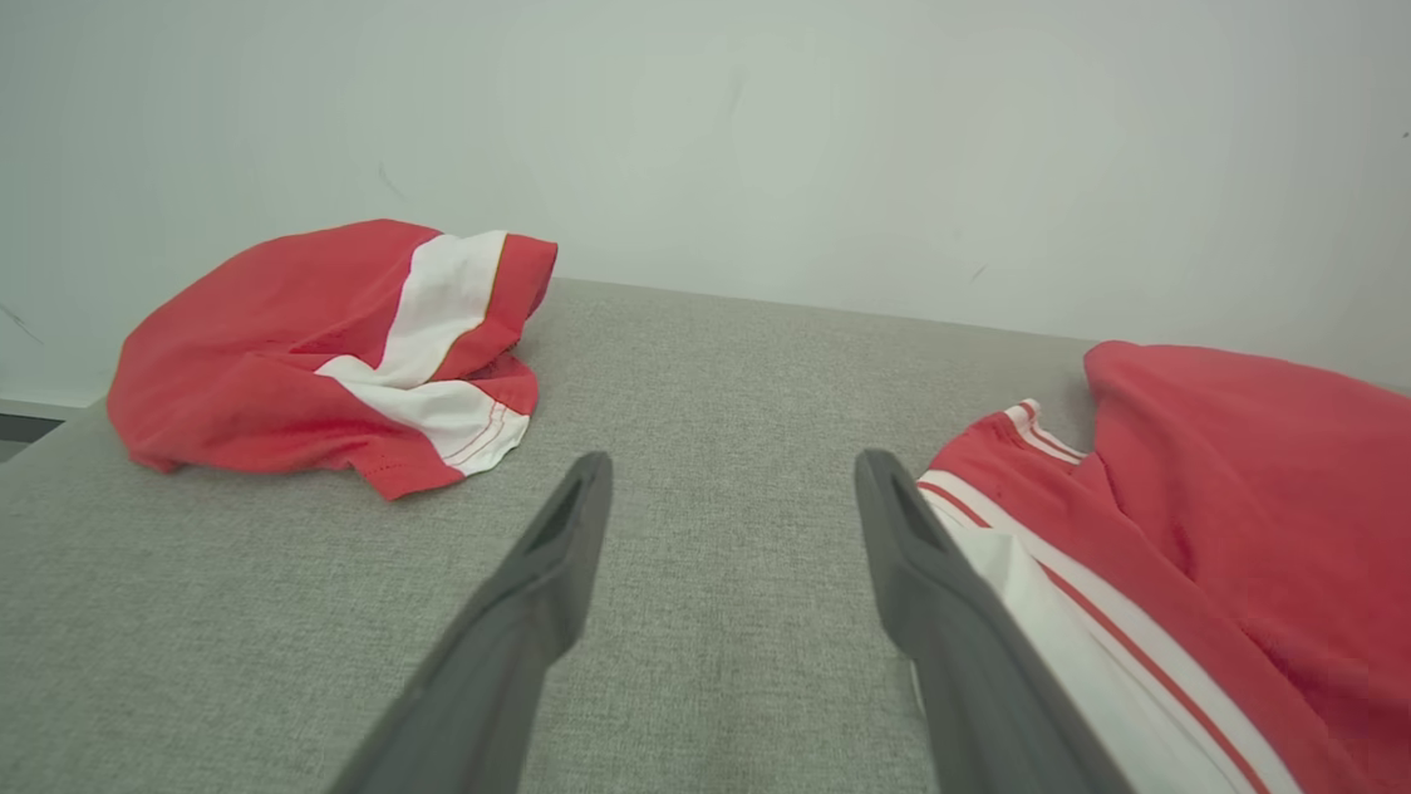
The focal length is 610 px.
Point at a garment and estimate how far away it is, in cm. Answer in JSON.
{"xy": [320, 362], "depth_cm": 24.7}
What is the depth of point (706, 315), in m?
0.418
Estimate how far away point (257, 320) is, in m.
0.281
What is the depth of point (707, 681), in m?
0.195
